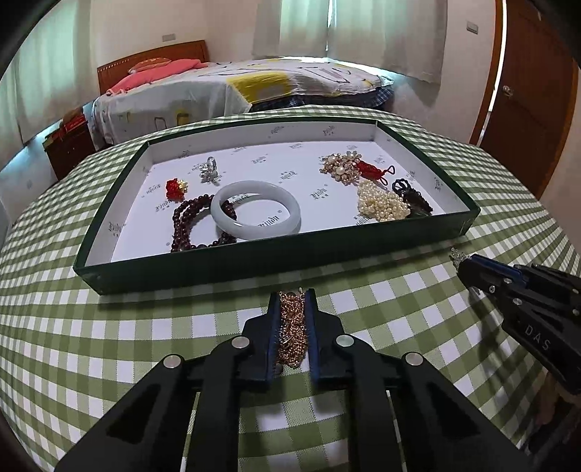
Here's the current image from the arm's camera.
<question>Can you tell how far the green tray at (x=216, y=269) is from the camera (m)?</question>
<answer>It's roughly 0.127 m from the lens.</answer>
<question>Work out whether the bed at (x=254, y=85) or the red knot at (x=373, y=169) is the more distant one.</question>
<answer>The bed is deeper.</answer>
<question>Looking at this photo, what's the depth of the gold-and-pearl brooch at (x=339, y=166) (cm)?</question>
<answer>22.3 cm from the camera.</answer>
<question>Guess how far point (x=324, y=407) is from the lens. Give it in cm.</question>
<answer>Looks like 8.8 cm.</answer>
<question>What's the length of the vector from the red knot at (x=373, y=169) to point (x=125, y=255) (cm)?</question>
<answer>Around 25.0 cm.</answer>
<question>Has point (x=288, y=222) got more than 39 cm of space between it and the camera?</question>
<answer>no</answer>
